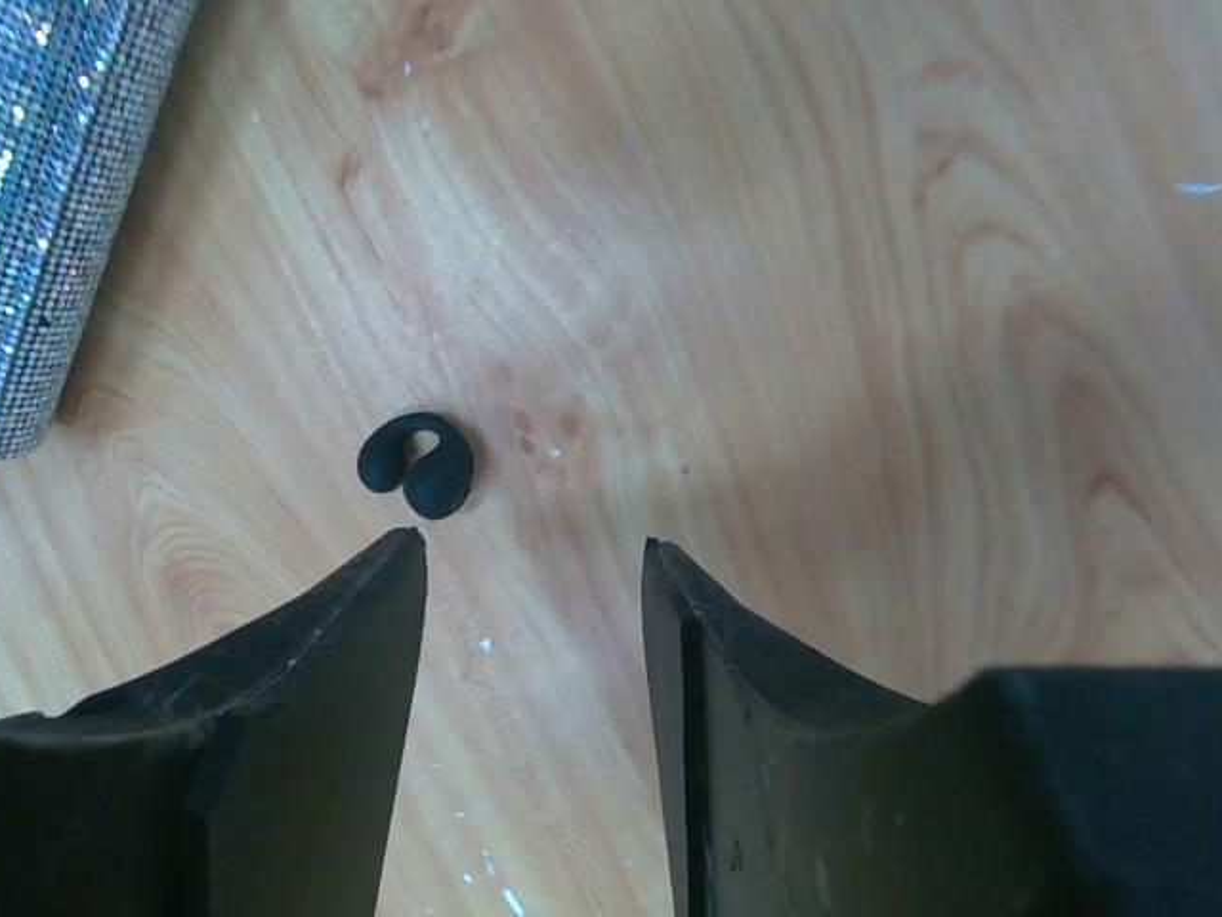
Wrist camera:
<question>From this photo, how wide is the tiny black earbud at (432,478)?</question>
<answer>1.0 inches</answer>
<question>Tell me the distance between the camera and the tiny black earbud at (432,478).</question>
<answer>7.4 inches</answer>
